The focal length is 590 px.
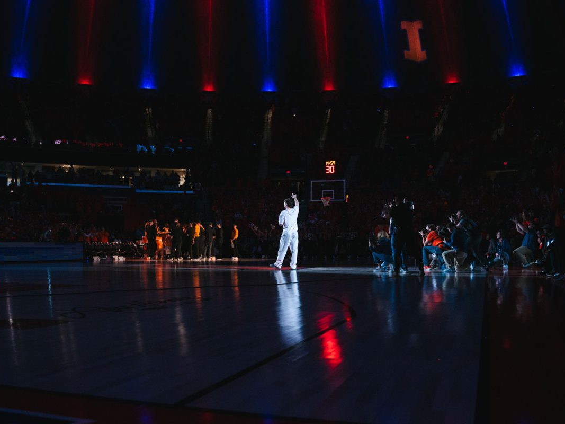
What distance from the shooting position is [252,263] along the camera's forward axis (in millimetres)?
19635

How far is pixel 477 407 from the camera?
231 cm

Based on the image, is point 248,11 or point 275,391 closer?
point 275,391

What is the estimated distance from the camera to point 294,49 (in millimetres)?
39588

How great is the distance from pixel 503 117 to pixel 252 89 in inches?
702

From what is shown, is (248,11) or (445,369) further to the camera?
(248,11)

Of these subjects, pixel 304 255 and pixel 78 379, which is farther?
pixel 304 255

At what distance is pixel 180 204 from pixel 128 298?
2963cm

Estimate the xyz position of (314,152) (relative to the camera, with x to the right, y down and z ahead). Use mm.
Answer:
(2119, -3935, 39013)

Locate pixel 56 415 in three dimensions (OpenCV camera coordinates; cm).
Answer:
(-85, 76, 220)

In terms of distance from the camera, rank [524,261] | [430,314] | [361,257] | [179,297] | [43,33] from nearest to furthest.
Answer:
[430,314] < [179,297] < [524,261] < [361,257] < [43,33]

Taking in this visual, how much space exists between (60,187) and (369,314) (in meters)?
35.0

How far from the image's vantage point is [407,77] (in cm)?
4164

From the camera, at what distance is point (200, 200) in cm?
3536

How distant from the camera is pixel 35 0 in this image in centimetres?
3524

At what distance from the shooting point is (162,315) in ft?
17.2

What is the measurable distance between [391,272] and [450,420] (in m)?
11.5

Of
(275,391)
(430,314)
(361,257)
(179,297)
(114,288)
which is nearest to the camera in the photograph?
(275,391)

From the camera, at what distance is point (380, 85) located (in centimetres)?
4287

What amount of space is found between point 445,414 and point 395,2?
37239 mm

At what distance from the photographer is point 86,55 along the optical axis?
39596 mm

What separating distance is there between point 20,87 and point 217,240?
21315 mm

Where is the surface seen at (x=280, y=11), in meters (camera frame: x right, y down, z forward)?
(-0.13, -12.86, 37.57)
